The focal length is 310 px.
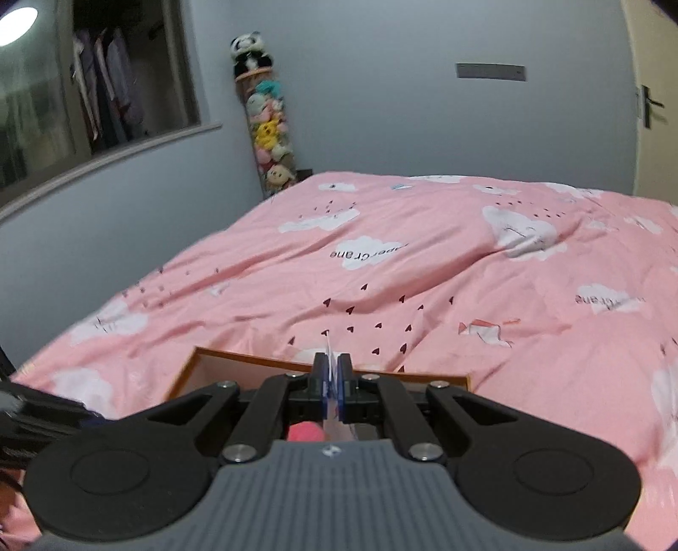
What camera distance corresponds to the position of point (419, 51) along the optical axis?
58.25 inches

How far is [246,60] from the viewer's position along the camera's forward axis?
1.719 m

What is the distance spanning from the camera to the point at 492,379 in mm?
331

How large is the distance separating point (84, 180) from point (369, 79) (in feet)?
5.612

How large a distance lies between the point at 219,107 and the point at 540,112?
2005 mm

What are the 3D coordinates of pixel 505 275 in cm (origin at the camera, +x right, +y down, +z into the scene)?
(33.2, -2.0, 54.8)

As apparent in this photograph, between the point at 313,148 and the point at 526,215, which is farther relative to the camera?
the point at 313,148

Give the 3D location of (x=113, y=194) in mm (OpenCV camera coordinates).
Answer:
(-1069, -448, 1242)

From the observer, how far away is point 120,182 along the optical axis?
1266mm

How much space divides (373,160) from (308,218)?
128.7 centimetres

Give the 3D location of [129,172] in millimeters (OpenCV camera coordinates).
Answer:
(-1028, -574, 1304)

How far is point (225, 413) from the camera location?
79 millimetres

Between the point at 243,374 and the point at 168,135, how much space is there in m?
1.692

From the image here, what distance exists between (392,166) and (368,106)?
16.82 inches

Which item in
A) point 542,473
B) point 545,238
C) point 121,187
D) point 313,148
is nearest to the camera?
point 542,473

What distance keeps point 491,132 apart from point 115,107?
256.4 cm

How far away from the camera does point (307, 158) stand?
216.2cm

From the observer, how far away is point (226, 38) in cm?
165.1

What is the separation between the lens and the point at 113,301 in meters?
0.595

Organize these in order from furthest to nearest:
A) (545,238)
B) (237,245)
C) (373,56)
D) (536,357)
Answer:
(373,56) → (237,245) → (545,238) → (536,357)

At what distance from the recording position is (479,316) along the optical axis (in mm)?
464

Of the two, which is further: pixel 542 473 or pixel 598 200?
pixel 598 200

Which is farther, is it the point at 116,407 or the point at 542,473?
the point at 116,407
